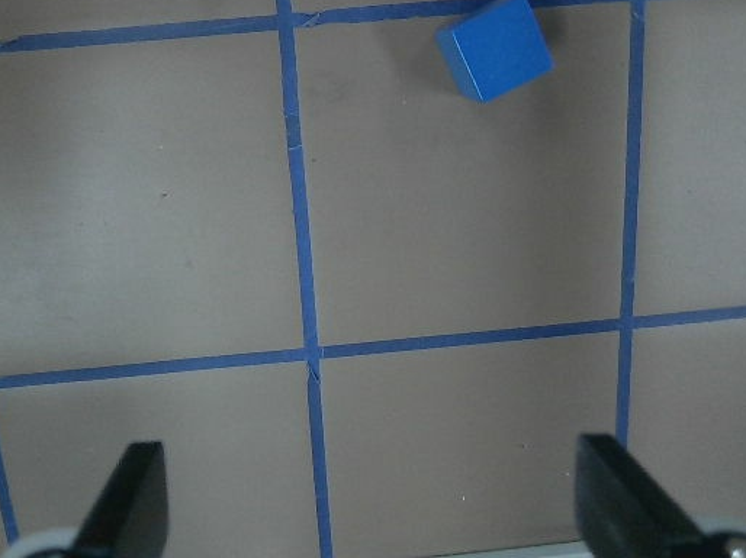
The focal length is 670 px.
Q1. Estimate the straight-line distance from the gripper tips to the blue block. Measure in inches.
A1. 12.0 inches from the fingertips.

